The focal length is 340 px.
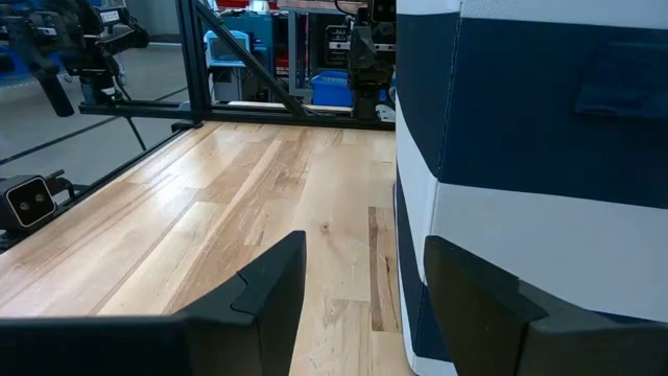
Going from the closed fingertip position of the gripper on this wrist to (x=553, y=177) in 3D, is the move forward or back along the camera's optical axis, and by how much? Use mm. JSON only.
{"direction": "forward", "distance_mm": 28}

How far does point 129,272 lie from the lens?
315 millimetres

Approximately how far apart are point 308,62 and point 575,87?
2.981 m

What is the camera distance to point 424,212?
0.162 meters

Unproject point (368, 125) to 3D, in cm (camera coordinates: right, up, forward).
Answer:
(7.4, 13.9, 73.0)

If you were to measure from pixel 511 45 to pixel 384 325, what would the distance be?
0.224 meters

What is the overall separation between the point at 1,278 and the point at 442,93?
39.8 cm

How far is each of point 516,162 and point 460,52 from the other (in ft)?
0.165

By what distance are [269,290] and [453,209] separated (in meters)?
0.107

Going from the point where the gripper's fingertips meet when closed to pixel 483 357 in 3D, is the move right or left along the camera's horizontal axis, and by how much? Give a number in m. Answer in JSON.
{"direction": "right", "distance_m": 0.022}

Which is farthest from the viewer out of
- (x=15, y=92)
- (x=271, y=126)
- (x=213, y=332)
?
(x=15, y=92)

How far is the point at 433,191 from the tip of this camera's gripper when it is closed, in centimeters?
5.5

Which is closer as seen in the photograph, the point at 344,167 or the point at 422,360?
the point at 422,360

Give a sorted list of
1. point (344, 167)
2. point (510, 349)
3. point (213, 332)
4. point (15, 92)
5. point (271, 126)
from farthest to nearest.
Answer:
point (15, 92) > point (271, 126) > point (344, 167) > point (510, 349) > point (213, 332)

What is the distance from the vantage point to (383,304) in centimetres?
29.3

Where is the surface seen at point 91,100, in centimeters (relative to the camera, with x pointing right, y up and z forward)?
(-55.2, 20.4, 75.9)

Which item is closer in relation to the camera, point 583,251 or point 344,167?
point 583,251

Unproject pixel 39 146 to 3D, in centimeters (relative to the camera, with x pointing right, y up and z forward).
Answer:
(-215.5, 31.9, 243.8)

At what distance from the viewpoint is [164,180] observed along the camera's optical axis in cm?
48.6

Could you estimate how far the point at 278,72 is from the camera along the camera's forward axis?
8.958 feet

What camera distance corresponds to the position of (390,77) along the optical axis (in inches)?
26.28

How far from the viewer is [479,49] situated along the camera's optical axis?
11.8 cm

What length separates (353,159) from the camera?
1.906 ft

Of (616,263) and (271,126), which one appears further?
(271,126)

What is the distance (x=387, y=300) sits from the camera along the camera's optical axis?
0.974 feet

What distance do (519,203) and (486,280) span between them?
0.087 m

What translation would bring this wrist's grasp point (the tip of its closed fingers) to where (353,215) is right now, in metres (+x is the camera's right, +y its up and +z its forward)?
(0.012, -0.013, 0.312)
